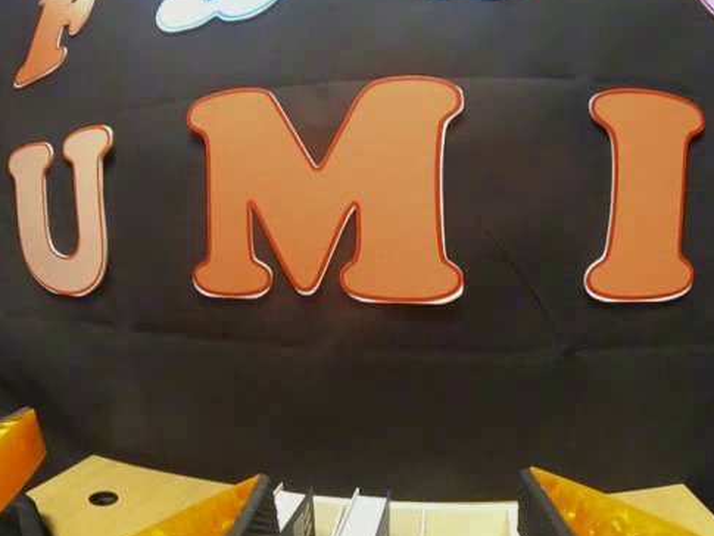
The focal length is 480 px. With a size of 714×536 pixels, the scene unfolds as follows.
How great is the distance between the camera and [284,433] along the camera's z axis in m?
0.636

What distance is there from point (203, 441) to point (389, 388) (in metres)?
0.330

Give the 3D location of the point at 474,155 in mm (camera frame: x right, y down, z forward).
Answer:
(129, -142, 499)

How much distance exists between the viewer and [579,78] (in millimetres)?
458

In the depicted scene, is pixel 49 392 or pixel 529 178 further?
pixel 49 392

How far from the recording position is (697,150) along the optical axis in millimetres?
435

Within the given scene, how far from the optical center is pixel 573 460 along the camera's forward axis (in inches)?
21.62

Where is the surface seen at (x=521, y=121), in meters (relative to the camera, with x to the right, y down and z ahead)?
(0.181, -0.187, 0.481)

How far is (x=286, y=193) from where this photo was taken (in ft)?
1.827

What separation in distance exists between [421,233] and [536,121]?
0.643 feet

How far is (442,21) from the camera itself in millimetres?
490

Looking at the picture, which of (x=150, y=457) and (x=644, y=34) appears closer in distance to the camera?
(x=644, y=34)

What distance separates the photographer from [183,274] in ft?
2.028

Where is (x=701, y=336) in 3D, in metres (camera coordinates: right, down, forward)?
(0.433, 0.093, 0.475)

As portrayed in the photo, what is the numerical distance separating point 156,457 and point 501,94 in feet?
2.658

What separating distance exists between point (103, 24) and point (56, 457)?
0.883 m

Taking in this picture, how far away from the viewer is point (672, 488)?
0.525 m

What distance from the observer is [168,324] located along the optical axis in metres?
0.640

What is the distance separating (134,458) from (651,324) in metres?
0.848

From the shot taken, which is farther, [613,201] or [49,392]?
[49,392]

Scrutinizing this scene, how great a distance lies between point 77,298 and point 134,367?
0.160 meters
